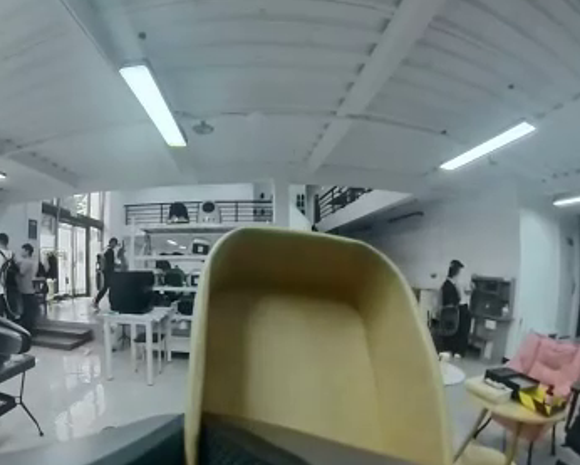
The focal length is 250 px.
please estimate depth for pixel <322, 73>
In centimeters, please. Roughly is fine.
218 cm or so.
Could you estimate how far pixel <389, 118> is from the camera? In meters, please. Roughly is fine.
I'd say 2.88 m.
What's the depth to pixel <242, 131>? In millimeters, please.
Looks like 3060 mm.
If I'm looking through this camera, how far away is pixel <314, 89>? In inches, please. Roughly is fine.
It's roughly 95 in from the lens.
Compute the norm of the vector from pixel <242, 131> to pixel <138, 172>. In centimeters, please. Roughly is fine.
approx 195 cm
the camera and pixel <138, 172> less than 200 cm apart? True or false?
false
